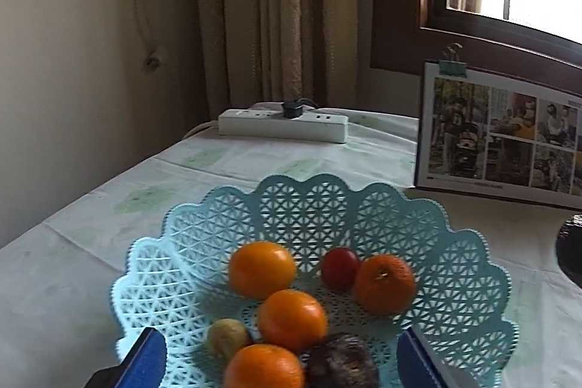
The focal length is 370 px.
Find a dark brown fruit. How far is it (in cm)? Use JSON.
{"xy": [343, 370], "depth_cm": 16.9}
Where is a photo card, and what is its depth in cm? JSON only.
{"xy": [519, 145], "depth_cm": 34.8}
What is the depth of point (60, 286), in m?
0.257
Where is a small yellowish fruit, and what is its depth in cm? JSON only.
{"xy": [227, 338], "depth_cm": 19.1}
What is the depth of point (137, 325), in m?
0.177
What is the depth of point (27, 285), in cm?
25.6
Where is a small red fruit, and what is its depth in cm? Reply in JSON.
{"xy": [340, 268], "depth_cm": 24.4}
